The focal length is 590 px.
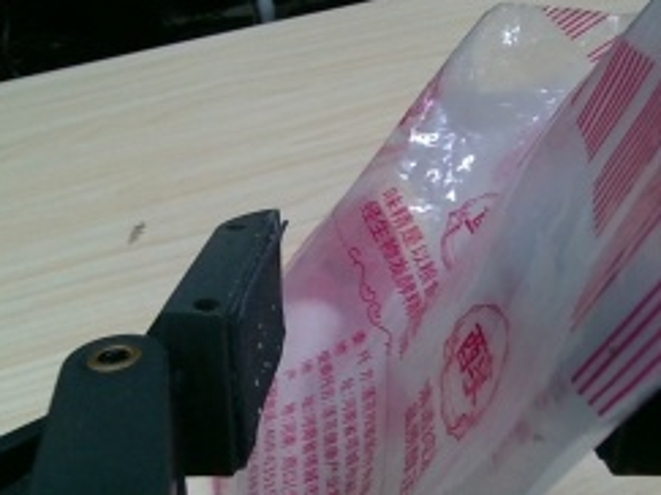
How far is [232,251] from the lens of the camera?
0.095 m

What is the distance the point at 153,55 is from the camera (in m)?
0.454

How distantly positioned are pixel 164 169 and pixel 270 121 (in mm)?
71

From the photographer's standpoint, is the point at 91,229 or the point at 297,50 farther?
the point at 297,50

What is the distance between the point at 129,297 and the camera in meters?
0.271

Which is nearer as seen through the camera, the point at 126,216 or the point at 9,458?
the point at 9,458

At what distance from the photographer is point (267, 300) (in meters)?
0.095

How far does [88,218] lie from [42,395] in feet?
0.356

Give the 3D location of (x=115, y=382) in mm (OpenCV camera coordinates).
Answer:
(-25, 16, 70)

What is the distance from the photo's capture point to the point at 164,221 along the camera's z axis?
1.007ft

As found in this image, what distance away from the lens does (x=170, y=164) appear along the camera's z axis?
34.5 centimetres

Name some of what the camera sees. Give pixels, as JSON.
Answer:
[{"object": "packet", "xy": [553, 259]}]

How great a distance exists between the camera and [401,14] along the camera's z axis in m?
0.462

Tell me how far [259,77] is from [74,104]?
0.125 m

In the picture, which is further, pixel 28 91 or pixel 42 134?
pixel 28 91

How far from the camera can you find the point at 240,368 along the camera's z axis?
0.080 m

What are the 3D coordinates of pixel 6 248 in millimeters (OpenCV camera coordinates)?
(-162, 1, 306)

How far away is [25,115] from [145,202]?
0.149 meters
